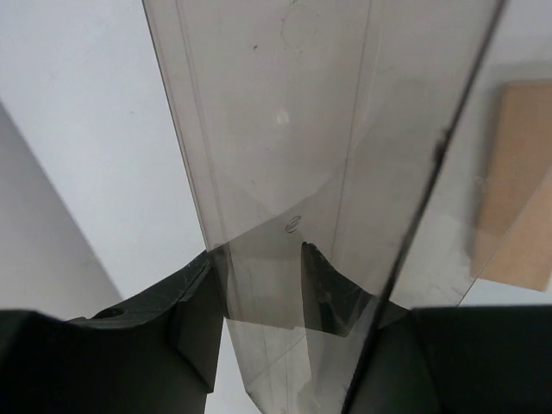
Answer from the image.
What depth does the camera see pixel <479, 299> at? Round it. 18 centimetres
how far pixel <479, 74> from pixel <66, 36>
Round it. 29 centimetres
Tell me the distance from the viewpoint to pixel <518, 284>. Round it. 17 centimetres
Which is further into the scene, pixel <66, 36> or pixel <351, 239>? pixel <66, 36>
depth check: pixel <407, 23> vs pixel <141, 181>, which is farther pixel <141, 181>
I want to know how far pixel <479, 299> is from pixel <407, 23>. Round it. 14 centimetres
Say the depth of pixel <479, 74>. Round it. 14 centimetres
